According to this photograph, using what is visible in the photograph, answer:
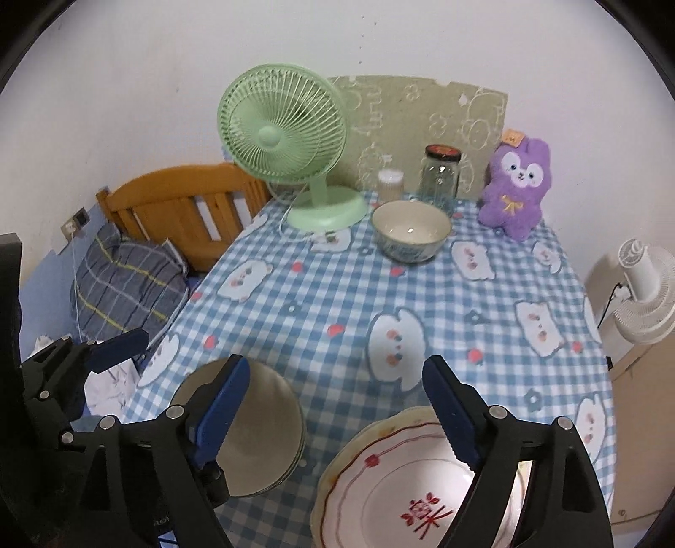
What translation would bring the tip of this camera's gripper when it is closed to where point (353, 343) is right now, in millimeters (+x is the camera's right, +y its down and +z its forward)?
(22, 31, 190)

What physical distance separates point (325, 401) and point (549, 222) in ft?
2.114

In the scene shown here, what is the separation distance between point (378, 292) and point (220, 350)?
24.1 centimetres

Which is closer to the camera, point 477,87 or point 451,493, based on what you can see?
point 451,493

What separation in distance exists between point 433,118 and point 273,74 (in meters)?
0.333

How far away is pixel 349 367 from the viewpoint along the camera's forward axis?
29.7 centimetres

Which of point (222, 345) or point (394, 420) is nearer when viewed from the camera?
point (394, 420)

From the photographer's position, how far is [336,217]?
489 mm

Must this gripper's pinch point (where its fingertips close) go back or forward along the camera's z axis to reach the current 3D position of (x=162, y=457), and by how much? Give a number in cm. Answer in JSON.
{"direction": "back", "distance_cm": 7.9}

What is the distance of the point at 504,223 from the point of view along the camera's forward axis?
42.7 cm

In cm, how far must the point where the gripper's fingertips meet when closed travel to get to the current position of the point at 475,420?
7.6

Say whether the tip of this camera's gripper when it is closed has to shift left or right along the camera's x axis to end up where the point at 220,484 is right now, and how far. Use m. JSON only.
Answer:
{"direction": "left", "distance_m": 0.043}

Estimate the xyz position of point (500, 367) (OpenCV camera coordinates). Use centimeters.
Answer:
(20.8, 9.7, 26.8)

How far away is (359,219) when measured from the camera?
504 millimetres

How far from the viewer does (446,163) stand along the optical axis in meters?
0.405

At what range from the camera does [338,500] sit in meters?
0.158

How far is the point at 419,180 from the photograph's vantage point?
1.757ft

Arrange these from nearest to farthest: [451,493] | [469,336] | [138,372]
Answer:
[451,493]
[469,336]
[138,372]

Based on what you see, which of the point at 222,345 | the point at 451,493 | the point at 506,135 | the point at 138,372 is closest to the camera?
the point at 451,493

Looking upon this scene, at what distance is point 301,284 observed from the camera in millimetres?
402

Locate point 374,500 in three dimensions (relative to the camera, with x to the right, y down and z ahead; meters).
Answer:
(0.034, 0.184, 0.170)

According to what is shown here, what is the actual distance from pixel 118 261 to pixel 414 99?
112.1cm

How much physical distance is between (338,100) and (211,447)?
0.383 m

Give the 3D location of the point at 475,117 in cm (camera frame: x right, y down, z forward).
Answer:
(28.5, -35.1, 38.5)

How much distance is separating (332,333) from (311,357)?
0.043m

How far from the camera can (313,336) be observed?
33.4 cm

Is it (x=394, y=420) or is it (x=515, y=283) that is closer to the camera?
(x=394, y=420)
